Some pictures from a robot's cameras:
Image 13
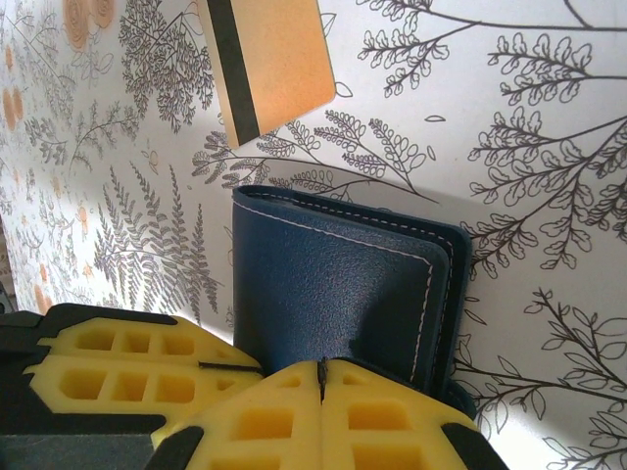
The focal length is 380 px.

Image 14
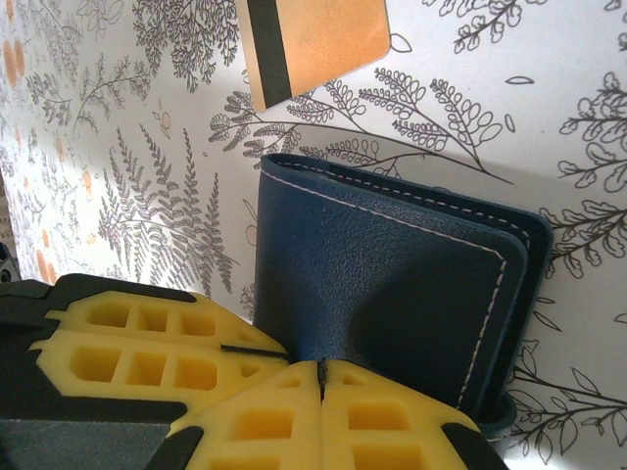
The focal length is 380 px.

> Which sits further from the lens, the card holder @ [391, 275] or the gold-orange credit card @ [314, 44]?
gold-orange credit card
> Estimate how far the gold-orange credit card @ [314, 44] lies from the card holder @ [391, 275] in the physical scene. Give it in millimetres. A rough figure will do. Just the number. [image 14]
69
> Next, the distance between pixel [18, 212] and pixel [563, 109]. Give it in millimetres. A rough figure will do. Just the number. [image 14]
549
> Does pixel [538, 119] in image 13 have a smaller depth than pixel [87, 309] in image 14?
Yes
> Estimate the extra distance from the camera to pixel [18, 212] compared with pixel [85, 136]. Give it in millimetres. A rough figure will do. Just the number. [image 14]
202
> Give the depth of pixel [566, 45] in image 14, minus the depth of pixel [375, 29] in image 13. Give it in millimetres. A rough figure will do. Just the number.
-29
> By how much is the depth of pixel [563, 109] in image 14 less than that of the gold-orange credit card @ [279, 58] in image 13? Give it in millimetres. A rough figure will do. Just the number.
51
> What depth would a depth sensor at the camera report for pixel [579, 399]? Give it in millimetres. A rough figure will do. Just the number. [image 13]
81
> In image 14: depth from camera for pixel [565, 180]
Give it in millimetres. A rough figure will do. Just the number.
72
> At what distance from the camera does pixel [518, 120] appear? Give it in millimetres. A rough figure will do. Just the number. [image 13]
80
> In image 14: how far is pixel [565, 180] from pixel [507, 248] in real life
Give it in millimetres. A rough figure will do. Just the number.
19
